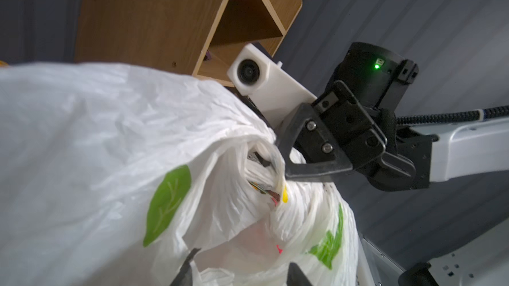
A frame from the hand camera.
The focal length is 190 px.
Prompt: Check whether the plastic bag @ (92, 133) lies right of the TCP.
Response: no

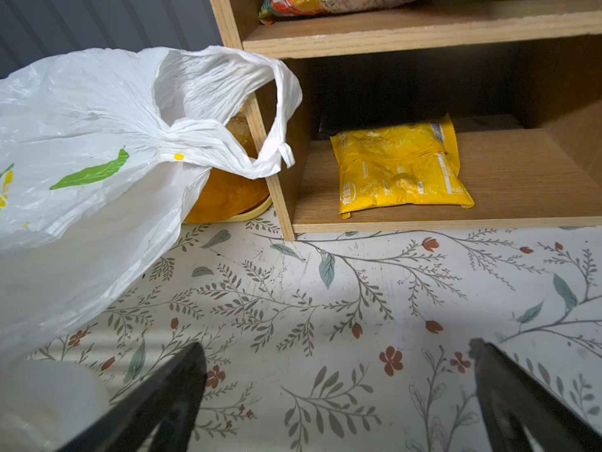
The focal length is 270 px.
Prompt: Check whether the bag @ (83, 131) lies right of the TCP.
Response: no

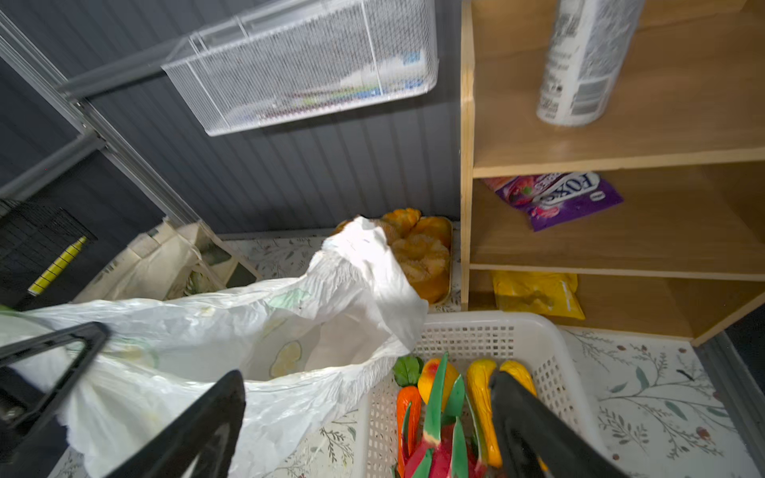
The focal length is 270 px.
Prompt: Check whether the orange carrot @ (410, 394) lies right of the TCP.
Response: yes

